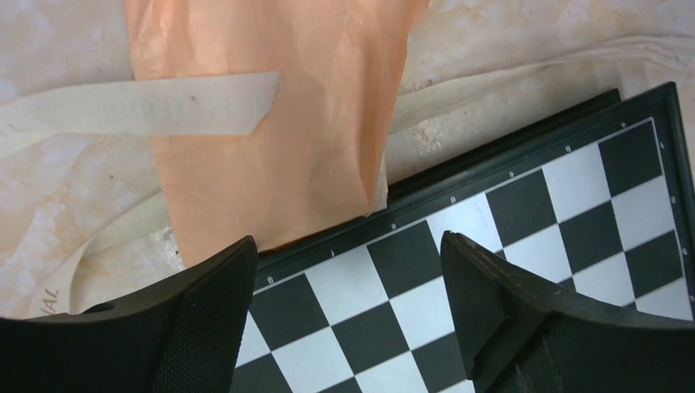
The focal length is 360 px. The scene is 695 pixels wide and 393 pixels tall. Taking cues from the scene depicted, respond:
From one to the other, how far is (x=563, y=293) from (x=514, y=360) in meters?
0.020

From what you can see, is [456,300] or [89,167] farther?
[89,167]

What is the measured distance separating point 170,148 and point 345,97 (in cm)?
8.8

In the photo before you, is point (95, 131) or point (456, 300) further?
point (95, 131)

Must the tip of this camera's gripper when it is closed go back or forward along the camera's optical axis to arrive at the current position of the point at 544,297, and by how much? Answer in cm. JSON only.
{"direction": "back", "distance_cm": 6.8}

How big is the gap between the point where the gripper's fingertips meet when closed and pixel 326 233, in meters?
0.039

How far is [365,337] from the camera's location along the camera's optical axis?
0.200 m

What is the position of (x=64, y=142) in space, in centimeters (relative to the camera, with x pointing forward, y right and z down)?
(19.5, -16.1, -3.0)

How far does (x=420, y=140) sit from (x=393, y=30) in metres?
0.098

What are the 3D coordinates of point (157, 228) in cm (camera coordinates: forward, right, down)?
(21.0, -11.7, 1.9)

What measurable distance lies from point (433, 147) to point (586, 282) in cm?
12.3

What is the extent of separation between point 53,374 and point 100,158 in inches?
7.26

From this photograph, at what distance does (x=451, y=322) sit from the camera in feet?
0.672

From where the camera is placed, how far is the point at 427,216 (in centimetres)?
19.1

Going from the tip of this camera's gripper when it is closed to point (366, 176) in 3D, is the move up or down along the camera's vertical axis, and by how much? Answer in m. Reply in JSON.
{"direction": "up", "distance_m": 0.027}

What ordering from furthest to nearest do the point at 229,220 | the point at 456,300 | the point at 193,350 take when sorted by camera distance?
the point at 229,220, the point at 456,300, the point at 193,350

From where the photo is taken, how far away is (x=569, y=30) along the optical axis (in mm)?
221

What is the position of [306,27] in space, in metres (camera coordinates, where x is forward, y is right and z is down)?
(0.138, -0.018, -0.066)

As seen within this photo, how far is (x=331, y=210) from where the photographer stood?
148 millimetres

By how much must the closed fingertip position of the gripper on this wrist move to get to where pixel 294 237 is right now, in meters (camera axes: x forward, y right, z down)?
(0.005, -0.026, -0.001)

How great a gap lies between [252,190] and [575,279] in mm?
194

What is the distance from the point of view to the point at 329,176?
14.5 cm

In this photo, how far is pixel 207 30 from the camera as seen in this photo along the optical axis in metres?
0.149

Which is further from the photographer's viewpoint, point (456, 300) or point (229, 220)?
point (229, 220)

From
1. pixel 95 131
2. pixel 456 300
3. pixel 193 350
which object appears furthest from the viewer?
pixel 95 131

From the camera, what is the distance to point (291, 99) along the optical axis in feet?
0.465

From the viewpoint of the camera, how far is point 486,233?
0.647ft
